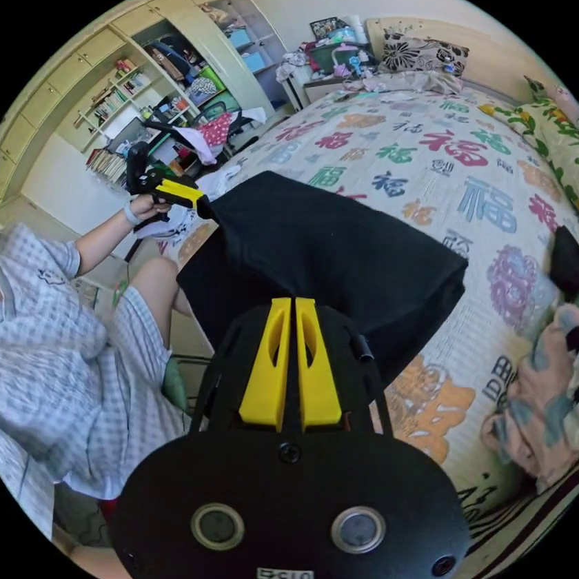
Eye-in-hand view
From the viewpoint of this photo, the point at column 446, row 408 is 0.164 meters away.
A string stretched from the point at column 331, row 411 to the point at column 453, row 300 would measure 0.268 meters.
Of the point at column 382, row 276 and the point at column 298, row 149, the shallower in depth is the point at column 382, row 276.
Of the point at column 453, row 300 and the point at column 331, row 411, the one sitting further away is the point at column 453, row 300.
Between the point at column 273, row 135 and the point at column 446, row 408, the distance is 1.097 meters.
